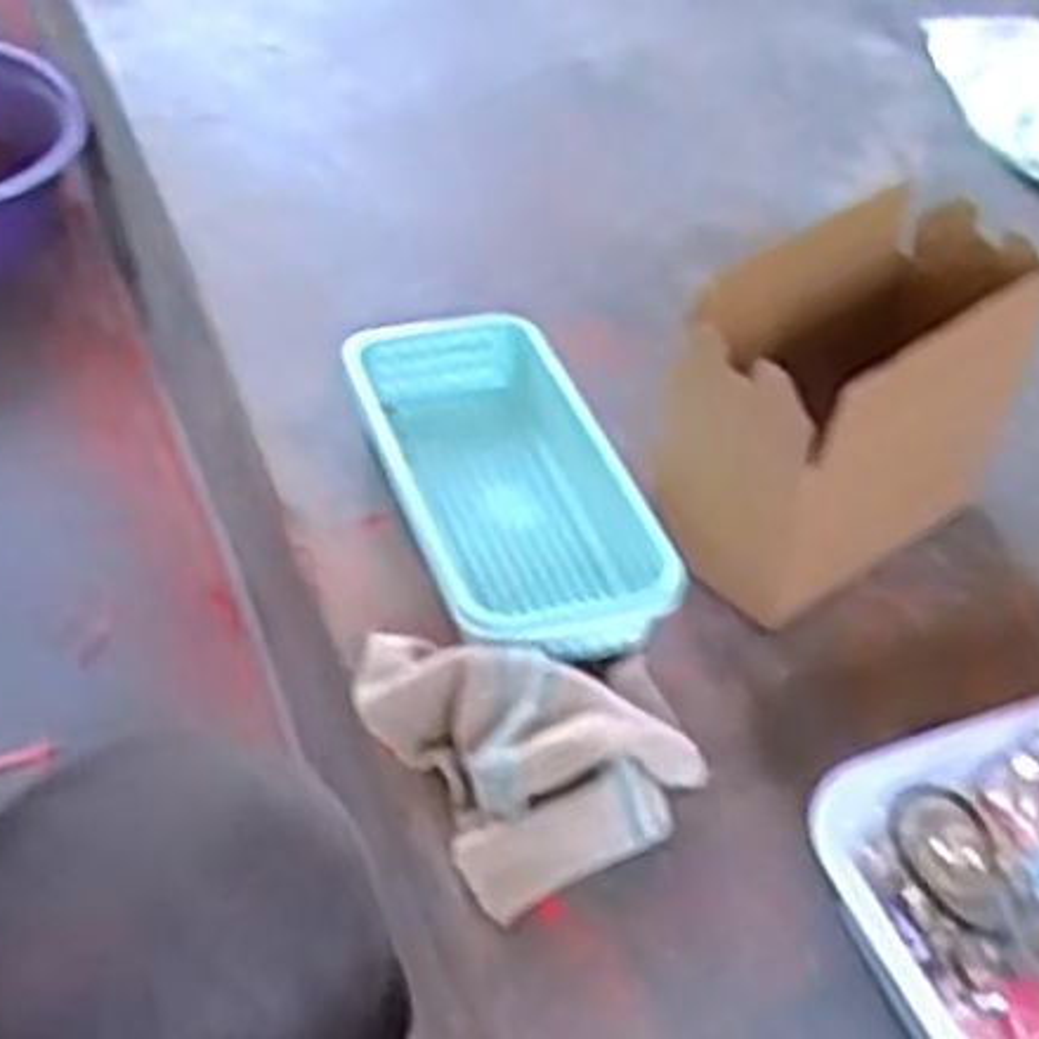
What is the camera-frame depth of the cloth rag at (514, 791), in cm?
81.2
